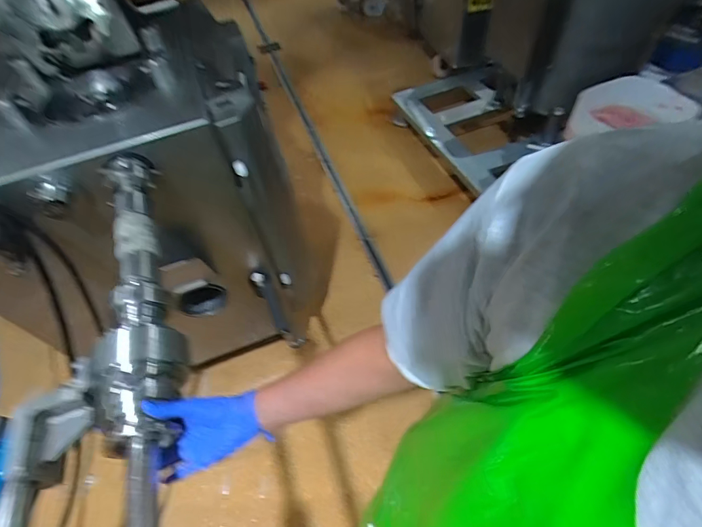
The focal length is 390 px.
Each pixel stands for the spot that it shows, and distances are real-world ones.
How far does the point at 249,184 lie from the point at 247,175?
42 millimetres

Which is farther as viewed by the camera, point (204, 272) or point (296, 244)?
point (296, 244)

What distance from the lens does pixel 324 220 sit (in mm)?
1776

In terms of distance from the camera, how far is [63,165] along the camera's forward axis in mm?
770

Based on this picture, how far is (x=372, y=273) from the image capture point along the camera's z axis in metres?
1.755

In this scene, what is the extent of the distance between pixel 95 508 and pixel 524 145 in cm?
217.3

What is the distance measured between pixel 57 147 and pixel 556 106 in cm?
181.7

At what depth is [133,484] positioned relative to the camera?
454 mm

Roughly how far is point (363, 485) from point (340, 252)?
2.962ft

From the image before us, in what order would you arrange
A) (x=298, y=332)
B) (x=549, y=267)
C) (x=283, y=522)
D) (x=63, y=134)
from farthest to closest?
1. (x=298, y=332)
2. (x=283, y=522)
3. (x=63, y=134)
4. (x=549, y=267)

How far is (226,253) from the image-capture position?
1.139 m

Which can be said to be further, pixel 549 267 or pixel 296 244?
pixel 296 244

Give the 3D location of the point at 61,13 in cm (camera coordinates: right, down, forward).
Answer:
(-58.8, -50.7, 78.8)

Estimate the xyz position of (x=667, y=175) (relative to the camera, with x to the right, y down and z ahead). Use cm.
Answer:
(12.8, -3.6, 15.7)

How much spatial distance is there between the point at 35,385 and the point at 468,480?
71.37 inches

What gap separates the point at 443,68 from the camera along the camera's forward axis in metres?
2.275

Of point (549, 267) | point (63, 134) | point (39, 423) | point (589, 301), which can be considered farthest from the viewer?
point (63, 134)

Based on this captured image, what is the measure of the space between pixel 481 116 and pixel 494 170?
0.406 m

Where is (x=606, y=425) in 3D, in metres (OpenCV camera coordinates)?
(0.114, 0.072, 0.173)

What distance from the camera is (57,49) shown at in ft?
2.868

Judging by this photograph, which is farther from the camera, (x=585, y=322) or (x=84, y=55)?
(x=84, y=55)

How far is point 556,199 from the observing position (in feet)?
0.605

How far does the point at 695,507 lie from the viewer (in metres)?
0.138
